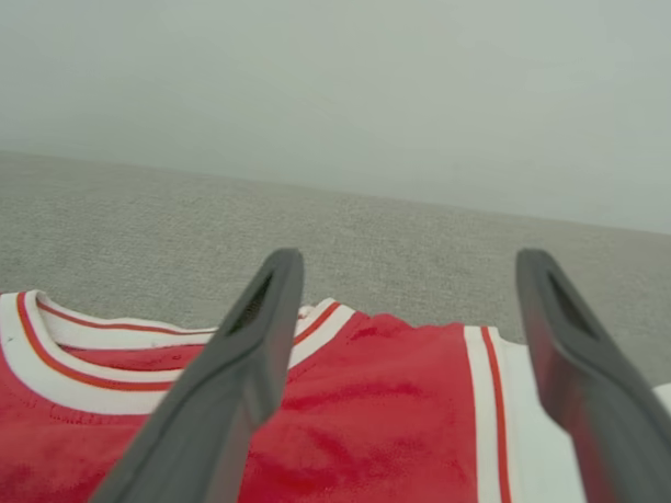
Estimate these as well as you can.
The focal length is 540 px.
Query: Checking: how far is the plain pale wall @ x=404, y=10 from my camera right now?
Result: 48.7 cm or so.
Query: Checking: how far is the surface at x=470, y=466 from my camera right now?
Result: 19.1 cm or so.
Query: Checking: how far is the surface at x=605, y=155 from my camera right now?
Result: 50.8 cm or so.
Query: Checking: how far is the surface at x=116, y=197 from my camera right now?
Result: 39.2 cm or so.
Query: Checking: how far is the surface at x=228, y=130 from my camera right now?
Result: 59.3 cm or so.
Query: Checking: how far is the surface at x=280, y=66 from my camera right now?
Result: 54.2 cm or so.
